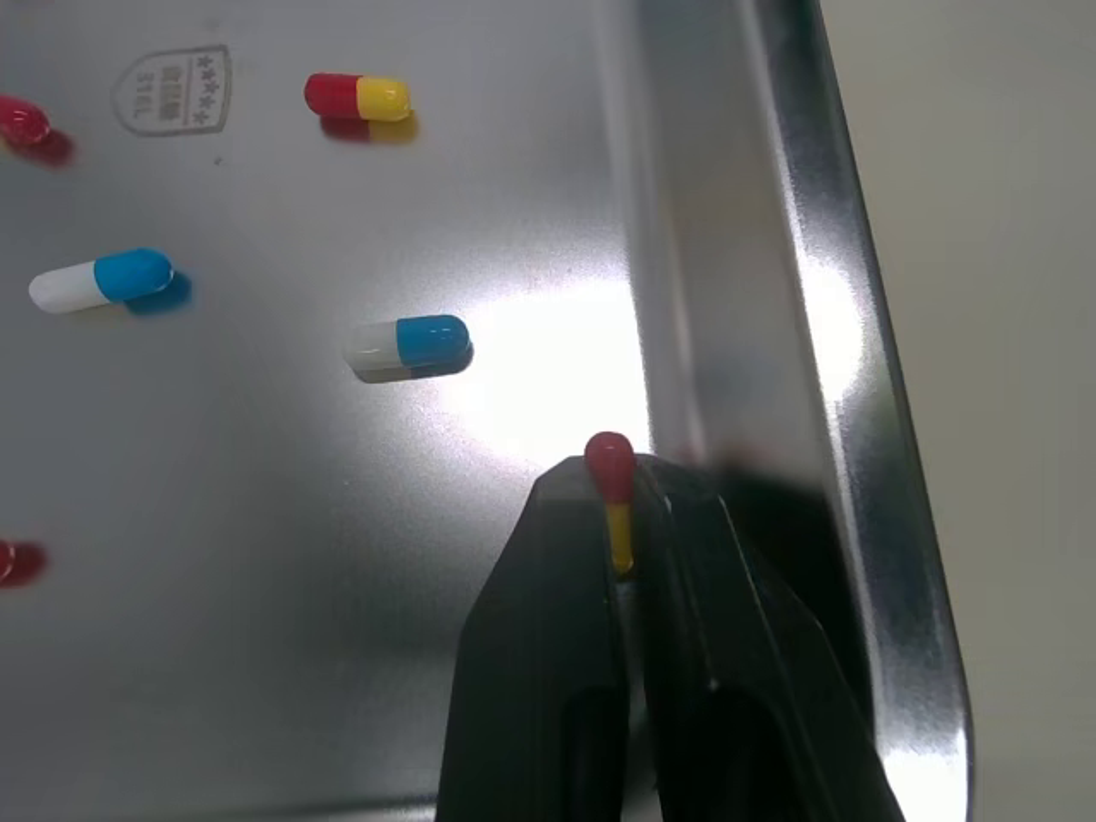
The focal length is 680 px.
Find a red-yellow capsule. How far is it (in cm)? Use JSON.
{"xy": [607, 466], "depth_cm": 9.9}
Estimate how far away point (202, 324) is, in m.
0.117
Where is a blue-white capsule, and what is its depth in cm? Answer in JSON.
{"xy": [408, 348], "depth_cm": 10.7}
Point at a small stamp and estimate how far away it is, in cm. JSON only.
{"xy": [173, 89], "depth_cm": 13.0}
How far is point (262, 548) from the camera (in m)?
0.106
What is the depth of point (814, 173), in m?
0.094
